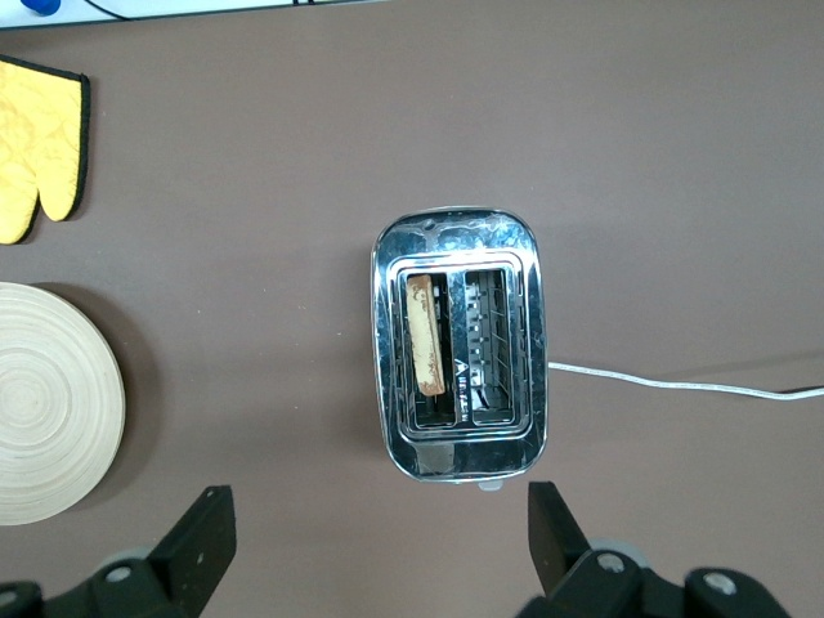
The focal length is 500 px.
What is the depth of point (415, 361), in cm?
43.6
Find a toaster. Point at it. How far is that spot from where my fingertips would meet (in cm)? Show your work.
Where the fingertips would meet: pixel (382, 492), depth ≈ 16.4 cm
Toaster: pixel (457, 452), depth ≈ 45.1 cm
Ahead = object depth - fingertip depth = 45.1 - 16.4 = 28.7 cm
Right of the fingertips ≈ 4.9 cm
Down from the fingertips ≈ 6.8 cm
Distance = √(ahead² + right² + down²) = √(28.7² + 4.9² + 6.8²) = 29.9 cm
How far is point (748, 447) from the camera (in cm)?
62.3
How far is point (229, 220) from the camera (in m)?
0.626
